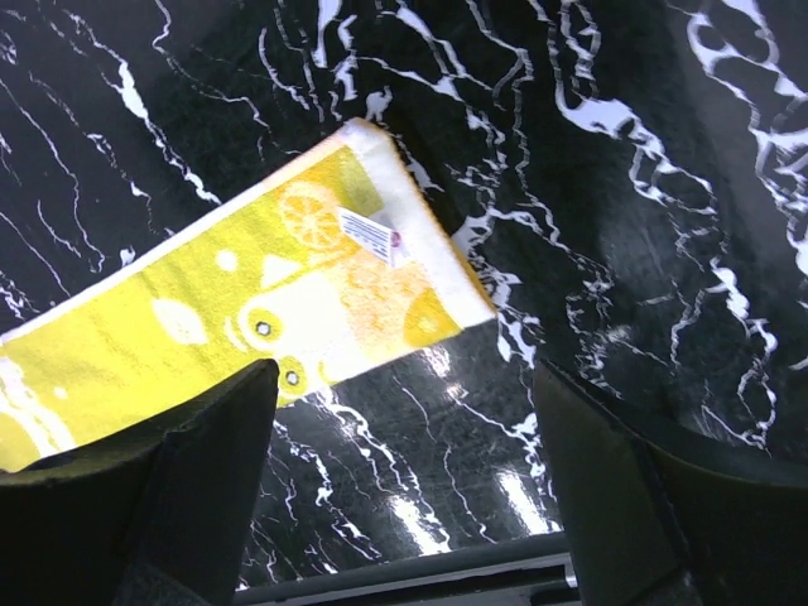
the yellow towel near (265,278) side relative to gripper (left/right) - Left.
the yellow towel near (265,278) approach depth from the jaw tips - 11.6 cm.
